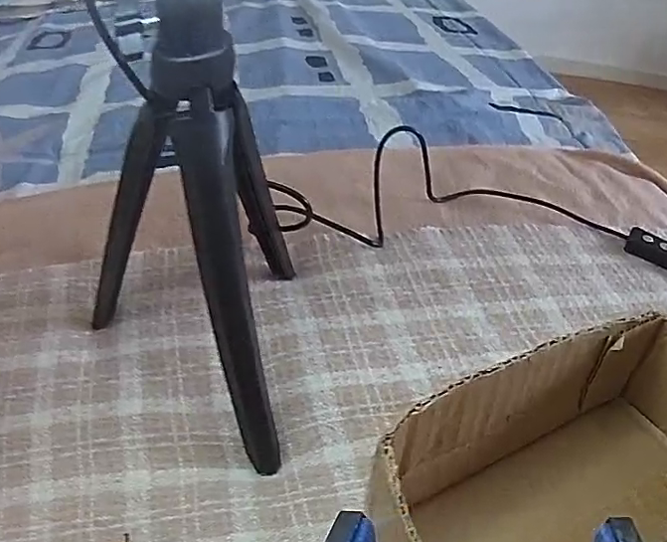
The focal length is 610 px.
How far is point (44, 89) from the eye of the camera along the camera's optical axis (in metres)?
0.606

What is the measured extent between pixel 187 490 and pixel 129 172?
0.453 feet

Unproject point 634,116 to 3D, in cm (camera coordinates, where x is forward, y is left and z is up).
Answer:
(147.6, -78.0, 44.4)

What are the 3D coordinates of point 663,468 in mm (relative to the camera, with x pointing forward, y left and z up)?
(252, -157, -93)

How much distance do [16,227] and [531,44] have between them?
1.550 m

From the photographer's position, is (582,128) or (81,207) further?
(582,128)

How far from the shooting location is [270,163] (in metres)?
0.457

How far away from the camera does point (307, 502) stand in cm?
24.9

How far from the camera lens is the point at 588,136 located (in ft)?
1.918

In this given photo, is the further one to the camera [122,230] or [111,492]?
[122,230]

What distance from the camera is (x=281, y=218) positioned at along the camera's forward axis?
1.322 ft

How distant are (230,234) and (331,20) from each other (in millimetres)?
662

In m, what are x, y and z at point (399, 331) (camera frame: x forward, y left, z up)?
(0.329, -0.035, -0.033)

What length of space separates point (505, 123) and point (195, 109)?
0.433 meters

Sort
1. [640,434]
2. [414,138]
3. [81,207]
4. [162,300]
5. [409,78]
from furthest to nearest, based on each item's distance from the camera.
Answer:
[409,78] → [414,138] → [81,207] → [162,300] → [640,434]

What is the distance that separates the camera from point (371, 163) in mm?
466

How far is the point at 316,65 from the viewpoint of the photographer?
0.676 metres

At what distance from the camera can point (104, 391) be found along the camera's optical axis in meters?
0.290

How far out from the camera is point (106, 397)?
288mm

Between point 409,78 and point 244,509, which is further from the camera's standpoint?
point 409,78

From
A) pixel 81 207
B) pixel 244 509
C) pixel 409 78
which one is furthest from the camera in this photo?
pixel 409 78

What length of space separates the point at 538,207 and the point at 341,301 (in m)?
0.182

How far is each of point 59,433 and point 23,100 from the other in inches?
18.01
